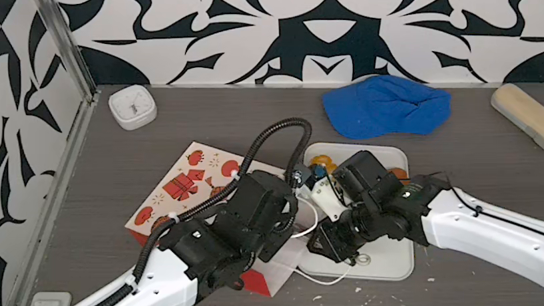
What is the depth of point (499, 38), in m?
1.191
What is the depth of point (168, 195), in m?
0.910
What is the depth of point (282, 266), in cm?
89.1
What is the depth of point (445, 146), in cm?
112.2
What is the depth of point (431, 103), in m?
1.155
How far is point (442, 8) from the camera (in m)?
1.126
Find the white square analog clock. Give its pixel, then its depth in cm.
(134, 108), 114.3 cm
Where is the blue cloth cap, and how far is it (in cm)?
(387, 107), 114.0 cm
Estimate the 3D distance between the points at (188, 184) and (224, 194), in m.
0.322
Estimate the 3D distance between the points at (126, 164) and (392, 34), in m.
0.672
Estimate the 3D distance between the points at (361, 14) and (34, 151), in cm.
74.1
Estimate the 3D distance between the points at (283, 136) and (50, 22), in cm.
78.0
